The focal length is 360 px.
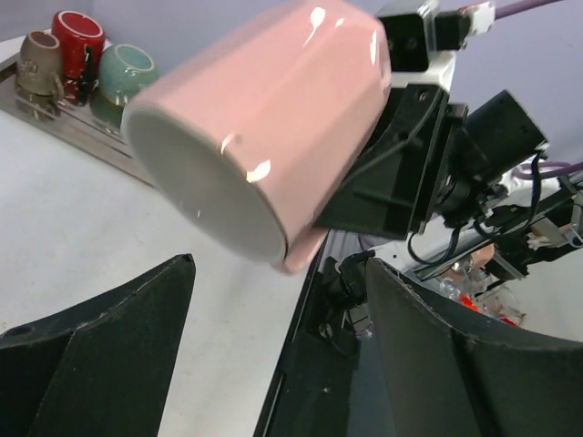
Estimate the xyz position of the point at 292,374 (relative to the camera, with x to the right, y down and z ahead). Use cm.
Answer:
(0.5, 24.9, 58.5)

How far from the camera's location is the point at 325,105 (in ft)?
0.416

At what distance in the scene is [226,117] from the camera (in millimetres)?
104

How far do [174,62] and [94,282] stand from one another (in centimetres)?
56.7

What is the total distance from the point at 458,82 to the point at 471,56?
0.172 ft

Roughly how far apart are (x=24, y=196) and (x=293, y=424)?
51.6cm

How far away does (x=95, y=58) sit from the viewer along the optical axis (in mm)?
650

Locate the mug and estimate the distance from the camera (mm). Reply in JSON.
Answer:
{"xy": [265, 127], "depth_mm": 108}

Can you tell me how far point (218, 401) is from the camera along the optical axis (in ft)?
1.637

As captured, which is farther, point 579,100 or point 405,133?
point 579,100

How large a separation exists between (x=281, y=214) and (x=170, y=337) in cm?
5.8

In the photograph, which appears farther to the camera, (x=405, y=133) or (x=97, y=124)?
(x=97, y=124)

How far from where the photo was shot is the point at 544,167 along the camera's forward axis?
0.473 meters

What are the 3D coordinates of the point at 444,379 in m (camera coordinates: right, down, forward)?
(0.031, 0.032, 0.072)

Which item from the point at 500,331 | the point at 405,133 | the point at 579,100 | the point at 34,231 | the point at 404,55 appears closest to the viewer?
the point at 500,331

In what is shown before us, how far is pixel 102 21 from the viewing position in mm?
814

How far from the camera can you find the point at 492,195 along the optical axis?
334 mm

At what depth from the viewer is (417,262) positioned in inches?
23.56
